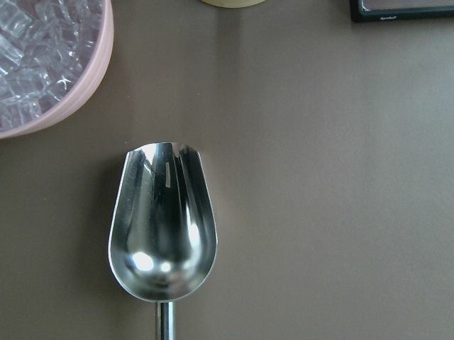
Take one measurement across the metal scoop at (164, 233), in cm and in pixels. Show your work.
Physical size ≈ 14.4 cm
Opposite edges: (153, 301), (179, 144)
Size in pixels = √((179 − 153)² + (301 − 144)²) = 159 px
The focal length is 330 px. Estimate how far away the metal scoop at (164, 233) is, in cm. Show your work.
Distance = focal length × physical size / size in pixels = 330 × 14.4 / 159 = 29.9 cm
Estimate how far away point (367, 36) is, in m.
0.334
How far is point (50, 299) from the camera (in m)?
0.326
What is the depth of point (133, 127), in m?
0.331
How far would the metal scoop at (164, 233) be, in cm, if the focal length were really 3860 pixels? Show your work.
Distance = focal length × physical size / size in pixels = 3860 × 14.4 / 159 = 349.6 cm
